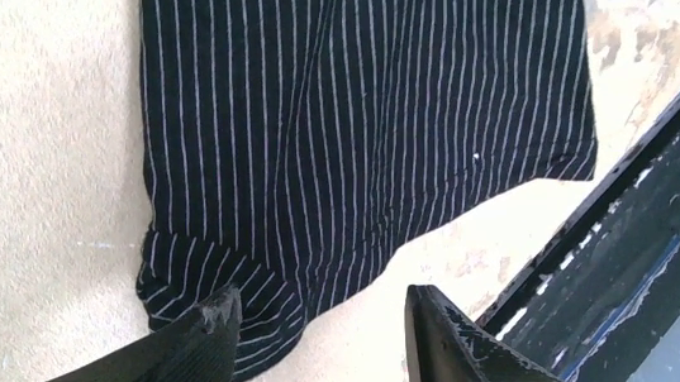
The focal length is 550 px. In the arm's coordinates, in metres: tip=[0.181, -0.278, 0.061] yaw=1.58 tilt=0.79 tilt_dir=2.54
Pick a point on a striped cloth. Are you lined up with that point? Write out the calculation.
Striped cloth: pixel (367, 67)
Going straight down, the gripper lands at: (268, 250)
Error right in the image ≈ 0.037 m
Error up in the image ≈ 0.063 m
Image right, in the arm's axes = (cos(yaw), sin(yaw)) = (cos(1.58), sin(1.58)) = (-0.009, 1.000)
Image up, in the arm's axes = (-sin(yaw), cos(yaw)) = (-1.000, -0.009)
Move = error right · image right + error up · image up = 0.037 · (-0.009, 1.000) + 0.063 · (-1.000, -0.009) = (-0.063, 0.036) m
Target = tip + move = (0.181, -0.278) + (-0.063, 0.036) = (0.118, -0.242) m
Length of the move = √((-0.063)² + 0.036²) = 0.073 m
Lined up (within 0.02 m)? 0.073 ≥ 0.02, so no
